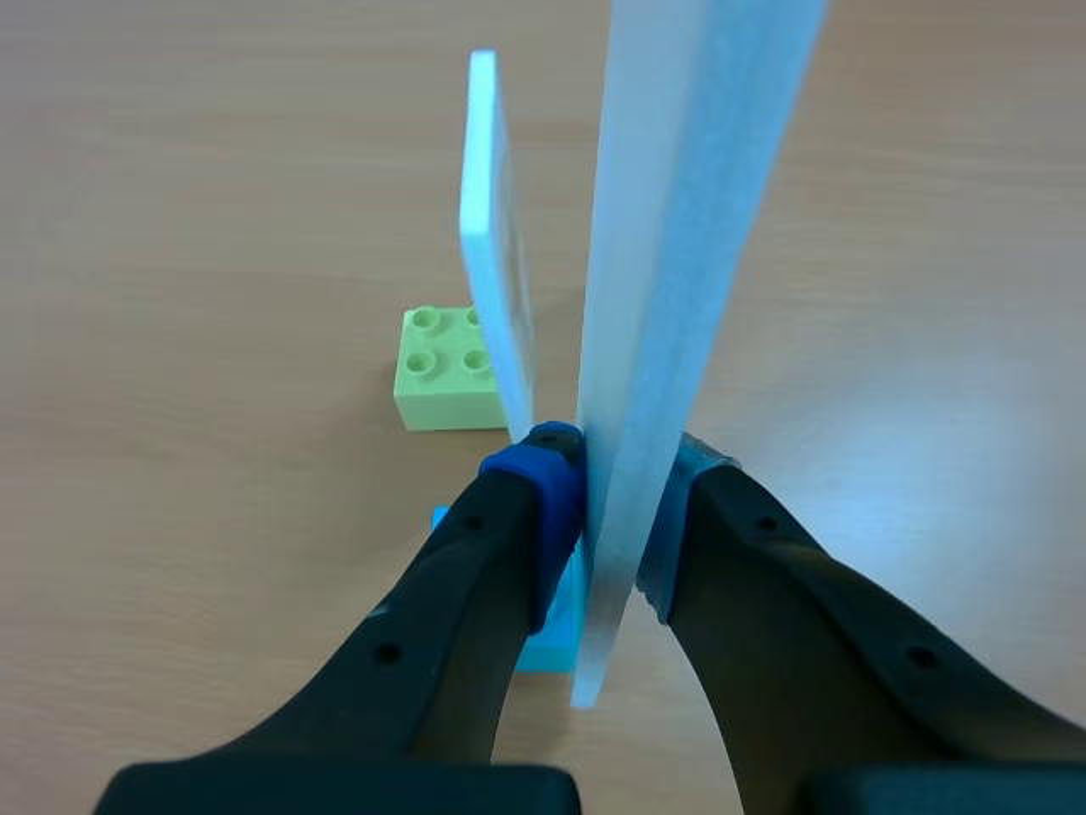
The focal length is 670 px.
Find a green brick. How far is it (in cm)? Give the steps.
Pixel: (447, 386)
Endpoints: (446, 309), (450, 428)
Size in pixels = sqrt((450 - 446)**2 + (428 - 309)**2) = 119 px
True size ~ 3.5 cm
Depth = focal length * true size / size in pixels = 670 * 3.5 / 119 = 19.7 cm
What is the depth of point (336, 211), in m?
0.254
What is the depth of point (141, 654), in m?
0.167
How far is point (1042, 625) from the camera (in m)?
0.170
